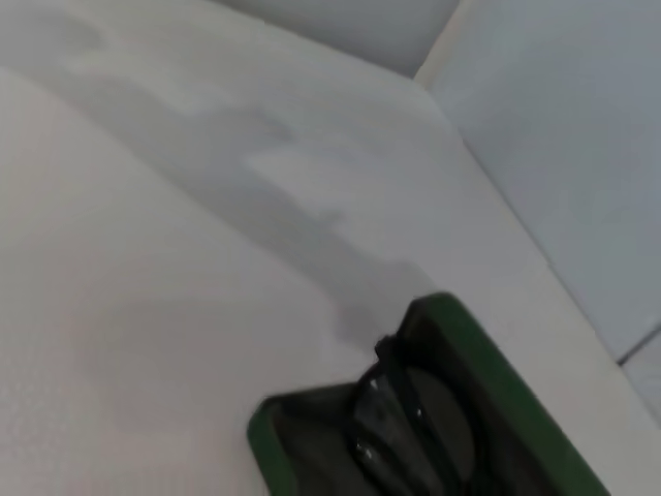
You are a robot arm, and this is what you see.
Looking at this photo, what's the depth of point [357, 333]? Round it. Approx. 0.32 metres.
Camera-to-point [279, 152] range? Round it. Approx. 0.41 metres.
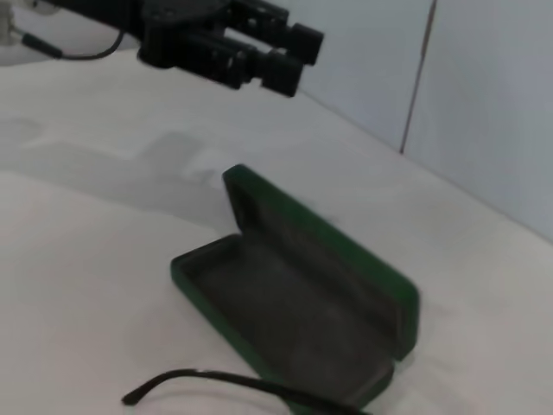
Looking at this photo, what's the depth of the case near [294, 302]? Round it. Approx. 0.34 metres.
Camera-to-point [39, 394] range? Round it. Approx. 0.28 metres.
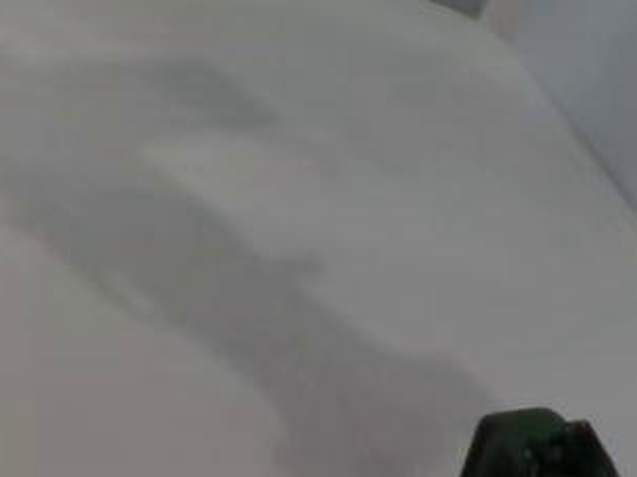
Looking at this photo, what's the depth of point [208, 183]? Round it. Approx. 0.41 metres.
Camera-to-point [509, 46] range? Round it. Approx. 0.66 metres.
